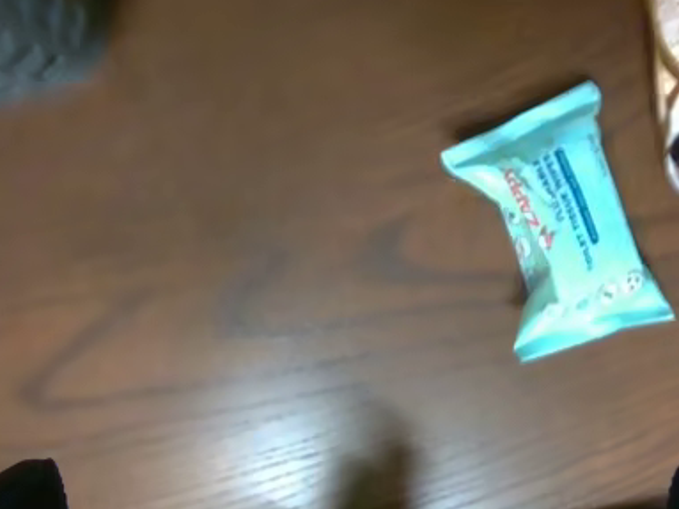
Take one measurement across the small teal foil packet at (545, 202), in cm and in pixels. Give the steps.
Actual size ~ 12.2 cm
Edges: (518, 118), (591, 340)
Size in the image = sqrt((591 - 518)**2 + (340 - 118)**2) = 234 px
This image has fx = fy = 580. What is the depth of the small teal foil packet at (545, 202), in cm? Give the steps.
Depth = focal length * actual size / size in the image = 580 * 12.2 / 234 = 30.2 cm
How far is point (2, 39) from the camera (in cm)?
23.6
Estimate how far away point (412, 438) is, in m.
0.345
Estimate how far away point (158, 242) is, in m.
0.340
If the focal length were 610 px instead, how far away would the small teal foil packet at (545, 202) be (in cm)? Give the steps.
Depth = focal length * actual size / size in the image = 610 * 12.2 / 234 = 31.8 cm
